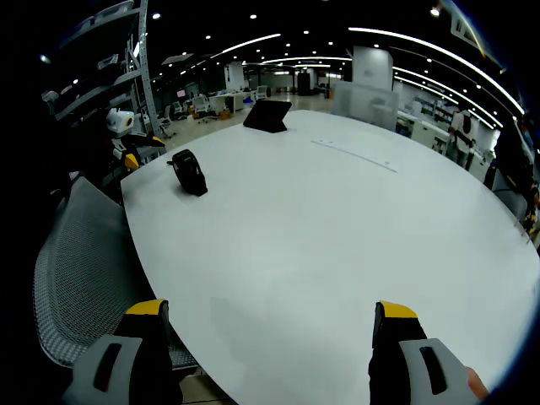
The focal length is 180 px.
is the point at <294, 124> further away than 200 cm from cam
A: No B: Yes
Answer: A: No
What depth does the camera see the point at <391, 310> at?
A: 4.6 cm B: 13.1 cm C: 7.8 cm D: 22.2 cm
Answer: C: 7.8 cm
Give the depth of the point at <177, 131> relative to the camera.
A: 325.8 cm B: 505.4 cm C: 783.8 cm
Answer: A: 325.8 cm
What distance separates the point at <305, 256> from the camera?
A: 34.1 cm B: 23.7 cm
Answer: B: 23.7 cm
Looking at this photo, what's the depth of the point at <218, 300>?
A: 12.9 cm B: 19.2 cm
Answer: B: 19.2 cm
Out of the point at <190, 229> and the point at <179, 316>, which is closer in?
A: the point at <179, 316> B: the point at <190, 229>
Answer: A: the point at <179, 316>
